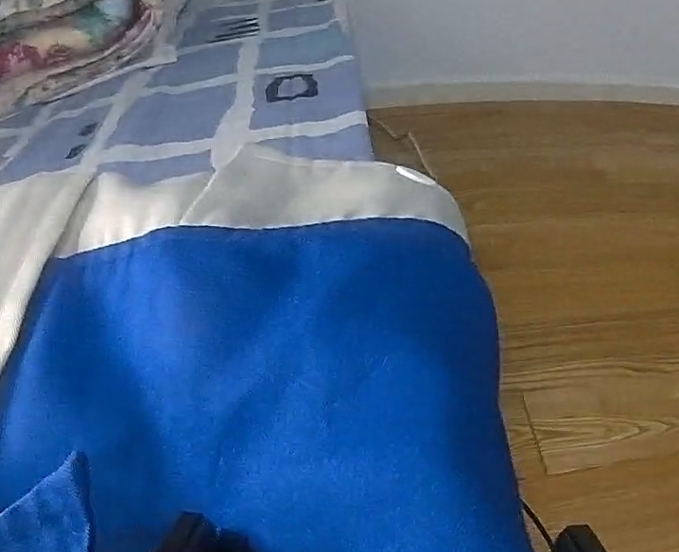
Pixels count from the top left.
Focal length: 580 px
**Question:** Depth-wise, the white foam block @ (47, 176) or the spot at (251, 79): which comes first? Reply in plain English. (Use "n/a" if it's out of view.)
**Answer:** n/a

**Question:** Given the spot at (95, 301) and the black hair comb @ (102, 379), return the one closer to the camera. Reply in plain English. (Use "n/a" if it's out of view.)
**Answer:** n/a

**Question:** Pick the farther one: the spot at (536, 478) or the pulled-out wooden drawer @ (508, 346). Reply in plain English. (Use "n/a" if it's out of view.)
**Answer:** n/a

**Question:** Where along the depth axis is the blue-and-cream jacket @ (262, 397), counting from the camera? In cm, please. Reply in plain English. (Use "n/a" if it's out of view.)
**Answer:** 13 centimeters.

